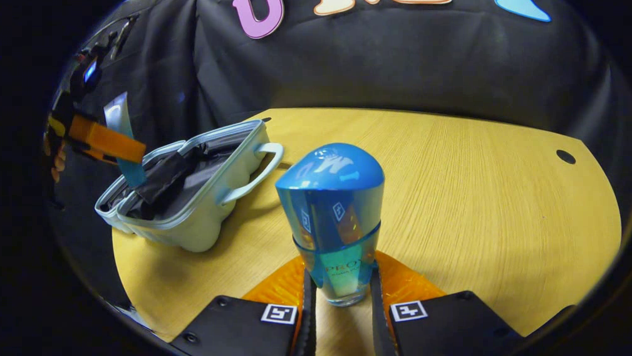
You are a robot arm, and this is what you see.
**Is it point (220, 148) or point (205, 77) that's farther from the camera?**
point (205, 77)

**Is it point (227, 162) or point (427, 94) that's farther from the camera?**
point (427, 94)

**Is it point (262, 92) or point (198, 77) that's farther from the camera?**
point (198, 77)

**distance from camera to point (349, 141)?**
40.8 centimetres

